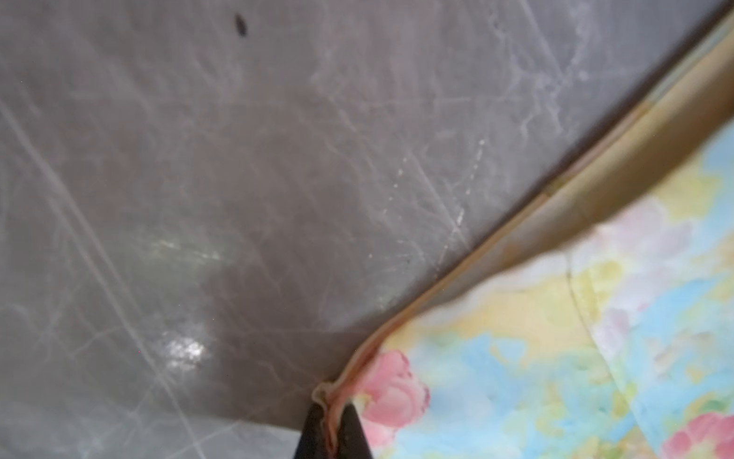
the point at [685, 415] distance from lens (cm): 12.2
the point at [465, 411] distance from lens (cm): 9.9
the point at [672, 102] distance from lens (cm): 9.5
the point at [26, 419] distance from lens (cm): 7.4
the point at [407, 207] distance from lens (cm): 8.6
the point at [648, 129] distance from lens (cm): 9.5
